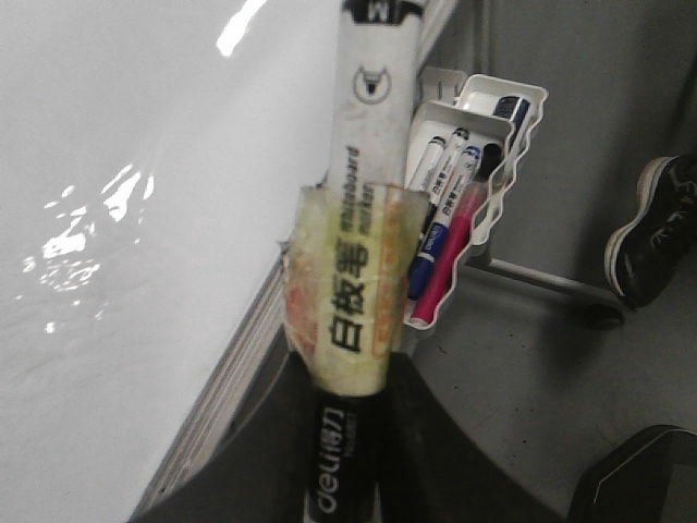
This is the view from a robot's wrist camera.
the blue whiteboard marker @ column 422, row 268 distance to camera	0.41 m.
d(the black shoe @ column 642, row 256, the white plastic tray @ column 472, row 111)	0.46 m.
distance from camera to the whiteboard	0.23 m.
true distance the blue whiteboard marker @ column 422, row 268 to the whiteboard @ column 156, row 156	0.24 m.
